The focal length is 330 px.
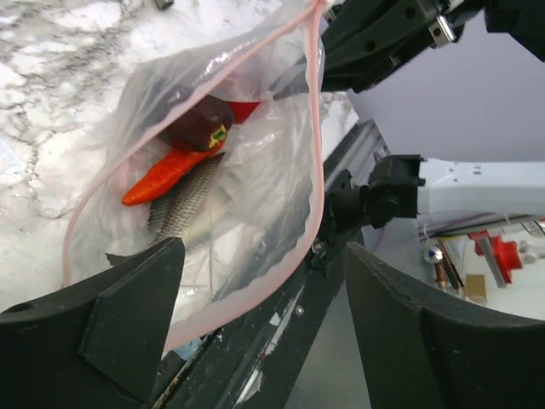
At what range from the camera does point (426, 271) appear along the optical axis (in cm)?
77.6

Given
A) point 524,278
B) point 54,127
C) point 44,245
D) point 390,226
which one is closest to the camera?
point 44,245

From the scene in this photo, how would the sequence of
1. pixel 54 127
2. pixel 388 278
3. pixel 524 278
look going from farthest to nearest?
pixel 524 278, pixel 54 127, pixel 388 278

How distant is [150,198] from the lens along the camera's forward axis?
0.967 feet

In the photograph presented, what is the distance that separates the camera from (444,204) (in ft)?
1.385

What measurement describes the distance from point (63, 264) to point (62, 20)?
22.1 centimetres

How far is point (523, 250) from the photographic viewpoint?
1259mm

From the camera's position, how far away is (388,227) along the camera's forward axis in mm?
688

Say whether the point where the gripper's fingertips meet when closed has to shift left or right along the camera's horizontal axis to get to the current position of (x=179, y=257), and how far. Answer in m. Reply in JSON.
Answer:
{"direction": "left", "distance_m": 0.035}

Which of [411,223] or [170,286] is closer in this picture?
[170,286]

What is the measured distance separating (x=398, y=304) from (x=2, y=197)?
27.5cm

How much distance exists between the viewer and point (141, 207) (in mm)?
306

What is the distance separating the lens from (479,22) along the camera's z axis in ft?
1.856

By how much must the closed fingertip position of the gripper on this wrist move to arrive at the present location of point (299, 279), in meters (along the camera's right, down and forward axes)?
(0.039, 0.076, 0.298)

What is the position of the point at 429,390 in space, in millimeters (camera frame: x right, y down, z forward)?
(32, 38, 68)

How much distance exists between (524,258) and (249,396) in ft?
4.442

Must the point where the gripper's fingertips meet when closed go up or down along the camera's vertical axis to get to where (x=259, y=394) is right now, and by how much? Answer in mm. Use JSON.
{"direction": "down", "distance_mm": 180}

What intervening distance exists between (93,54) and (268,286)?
287 mm

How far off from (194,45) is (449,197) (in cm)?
37.0

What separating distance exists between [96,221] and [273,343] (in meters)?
0.235

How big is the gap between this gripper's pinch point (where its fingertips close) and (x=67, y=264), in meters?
0.189

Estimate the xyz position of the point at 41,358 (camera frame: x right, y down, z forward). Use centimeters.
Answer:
(-4.3, 2.7, 6.0)

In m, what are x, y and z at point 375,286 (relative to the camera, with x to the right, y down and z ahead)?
(0.031, 0.024, 0.101)

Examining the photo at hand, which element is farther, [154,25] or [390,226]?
[390,226]

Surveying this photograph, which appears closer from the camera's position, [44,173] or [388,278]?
[388,278]

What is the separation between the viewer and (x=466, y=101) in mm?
645

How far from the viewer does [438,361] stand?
62 mm
